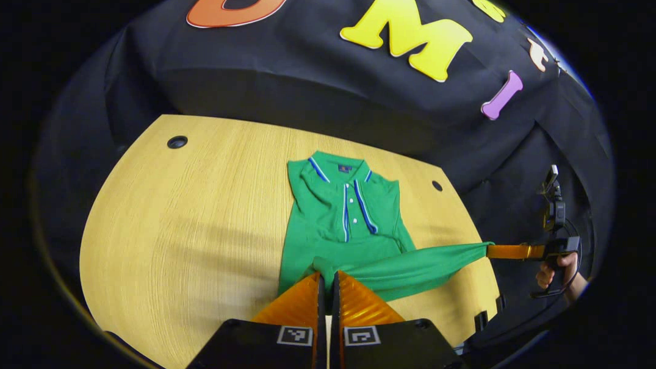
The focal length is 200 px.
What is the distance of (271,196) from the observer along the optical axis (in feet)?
1.204

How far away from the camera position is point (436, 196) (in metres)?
0.580

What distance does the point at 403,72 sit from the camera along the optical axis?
1.425 feet

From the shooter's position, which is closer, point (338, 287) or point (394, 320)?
point (394, 320)

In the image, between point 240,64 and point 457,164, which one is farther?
point 457,164

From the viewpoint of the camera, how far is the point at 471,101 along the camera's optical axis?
1.573 ft

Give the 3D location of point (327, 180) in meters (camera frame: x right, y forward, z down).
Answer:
(-0.001, 0.449, -0.011)

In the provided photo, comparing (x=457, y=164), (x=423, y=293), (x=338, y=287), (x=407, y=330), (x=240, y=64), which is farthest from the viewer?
(x=457, y=164)

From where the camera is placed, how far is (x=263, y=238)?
0.294 m

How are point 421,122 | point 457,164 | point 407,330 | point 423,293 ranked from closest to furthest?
point 407,330 → point 423,293 → point 421,122 → point 457,164

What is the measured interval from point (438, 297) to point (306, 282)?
0.345m

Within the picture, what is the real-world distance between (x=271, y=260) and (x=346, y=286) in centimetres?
19.1

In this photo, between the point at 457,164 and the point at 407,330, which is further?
the point at 457,164

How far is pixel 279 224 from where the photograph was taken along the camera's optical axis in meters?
0.325

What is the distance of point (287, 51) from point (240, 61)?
121 millimetres

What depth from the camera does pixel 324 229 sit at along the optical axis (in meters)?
0.336

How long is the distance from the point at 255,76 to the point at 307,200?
0.382 meters

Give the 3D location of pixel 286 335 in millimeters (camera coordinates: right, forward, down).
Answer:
(-18, 56, 70)

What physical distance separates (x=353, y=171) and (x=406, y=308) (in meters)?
0.397

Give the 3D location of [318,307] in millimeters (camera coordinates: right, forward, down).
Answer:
(-6, 90, 79)

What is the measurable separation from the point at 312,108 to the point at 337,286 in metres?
0.517

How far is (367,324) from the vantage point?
0.230ft

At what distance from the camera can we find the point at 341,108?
0.526 metres
